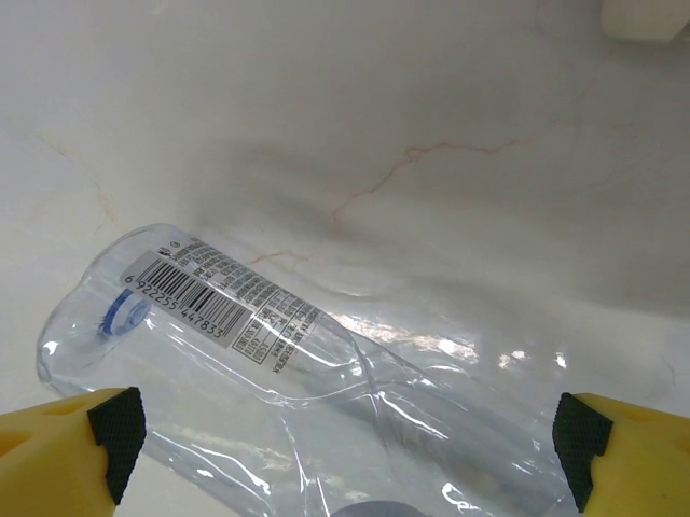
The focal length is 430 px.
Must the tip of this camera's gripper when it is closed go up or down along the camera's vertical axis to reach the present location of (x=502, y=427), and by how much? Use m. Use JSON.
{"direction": "down", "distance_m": 0.021}

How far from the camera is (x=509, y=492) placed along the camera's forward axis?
0.474ft

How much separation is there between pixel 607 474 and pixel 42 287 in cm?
19.1

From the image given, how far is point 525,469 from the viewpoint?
0.140m

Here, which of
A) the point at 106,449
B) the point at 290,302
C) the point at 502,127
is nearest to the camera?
the point at 106,449

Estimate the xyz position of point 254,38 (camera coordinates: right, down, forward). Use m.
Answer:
(-0.024, -0.061, 0.117)

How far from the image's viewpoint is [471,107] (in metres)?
0.109

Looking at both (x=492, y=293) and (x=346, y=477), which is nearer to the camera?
(x=492, y=293)

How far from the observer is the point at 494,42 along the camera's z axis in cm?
10.3

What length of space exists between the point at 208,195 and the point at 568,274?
0.109 m

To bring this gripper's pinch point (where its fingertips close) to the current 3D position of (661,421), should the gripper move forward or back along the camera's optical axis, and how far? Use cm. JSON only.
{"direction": "back", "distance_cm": 1.9}

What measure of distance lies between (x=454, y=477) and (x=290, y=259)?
9.6 centimetres

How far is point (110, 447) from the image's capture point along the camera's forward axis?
0.083 metres

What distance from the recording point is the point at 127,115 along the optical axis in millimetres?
134

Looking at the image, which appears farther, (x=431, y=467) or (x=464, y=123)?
(x=431, y=467)

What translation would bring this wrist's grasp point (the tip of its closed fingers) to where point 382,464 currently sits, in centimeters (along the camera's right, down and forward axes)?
(1.3, 4.1, 5.8)

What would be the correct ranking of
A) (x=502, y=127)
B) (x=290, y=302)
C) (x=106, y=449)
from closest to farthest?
(x=106, y=449) < (x=502, y=127) < (x=290, y=302)

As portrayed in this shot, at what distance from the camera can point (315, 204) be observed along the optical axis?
0.127 m

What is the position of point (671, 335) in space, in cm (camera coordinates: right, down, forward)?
(8.9, 2.1, 11.4)

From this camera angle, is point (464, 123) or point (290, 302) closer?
point (464, 123)

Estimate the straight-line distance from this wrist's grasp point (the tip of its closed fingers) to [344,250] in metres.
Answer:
0.051

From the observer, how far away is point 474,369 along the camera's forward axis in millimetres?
131

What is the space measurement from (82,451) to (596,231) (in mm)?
126

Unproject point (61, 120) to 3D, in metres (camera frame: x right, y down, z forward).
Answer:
(-0.094, -0.046, 0.140)

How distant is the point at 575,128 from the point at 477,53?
0.031m

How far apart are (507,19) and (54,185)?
153mm

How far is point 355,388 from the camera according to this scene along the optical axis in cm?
14.8
